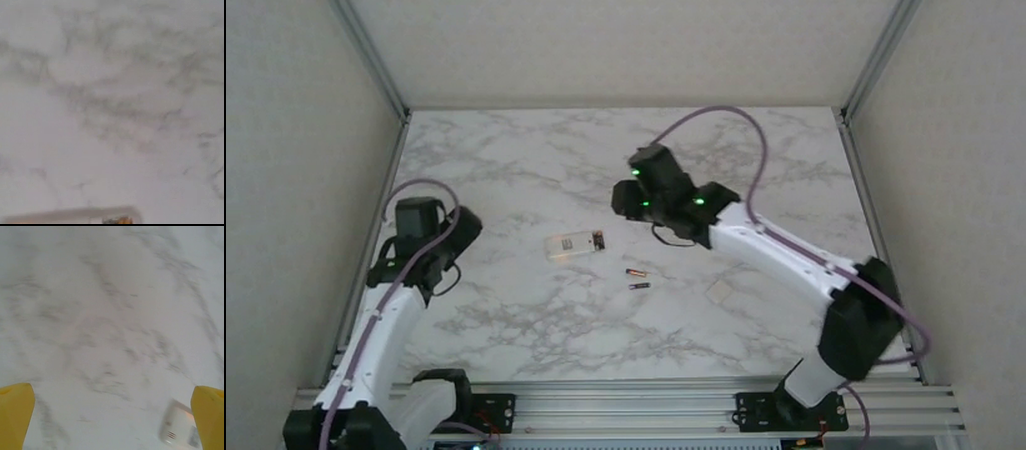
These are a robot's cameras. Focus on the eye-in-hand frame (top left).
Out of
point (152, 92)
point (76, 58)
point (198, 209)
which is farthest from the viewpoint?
point (76, 58)

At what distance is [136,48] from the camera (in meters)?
0.34

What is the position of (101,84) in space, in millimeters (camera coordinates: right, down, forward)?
(-9, -23, 344)

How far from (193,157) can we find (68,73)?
14.0 cm

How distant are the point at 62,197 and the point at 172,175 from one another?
0.308ft

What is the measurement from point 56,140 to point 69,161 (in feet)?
0.08

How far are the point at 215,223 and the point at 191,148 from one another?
57mm

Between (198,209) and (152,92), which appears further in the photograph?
(152,92)

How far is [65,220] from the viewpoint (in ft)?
0.96

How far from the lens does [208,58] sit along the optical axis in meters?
0.32

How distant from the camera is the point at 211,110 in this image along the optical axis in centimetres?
29.9

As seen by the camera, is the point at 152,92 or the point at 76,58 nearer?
the point at 152,92

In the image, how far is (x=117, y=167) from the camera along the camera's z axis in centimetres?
31.1

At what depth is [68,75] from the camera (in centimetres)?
36.1

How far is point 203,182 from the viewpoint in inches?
11.09

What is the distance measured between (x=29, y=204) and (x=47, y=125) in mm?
72

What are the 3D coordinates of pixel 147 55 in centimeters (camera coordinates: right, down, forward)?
(2.9, -4.6, 33.7)

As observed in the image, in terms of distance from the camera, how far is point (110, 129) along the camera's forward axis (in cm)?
32.5

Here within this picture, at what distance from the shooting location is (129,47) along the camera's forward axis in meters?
0.35

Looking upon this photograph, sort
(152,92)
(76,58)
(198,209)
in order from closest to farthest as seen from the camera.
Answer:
(198,209)
(152,92)
(76,58)

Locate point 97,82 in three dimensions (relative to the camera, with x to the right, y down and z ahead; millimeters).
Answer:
(-13, -25, 347)

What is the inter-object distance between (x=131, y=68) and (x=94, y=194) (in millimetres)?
110
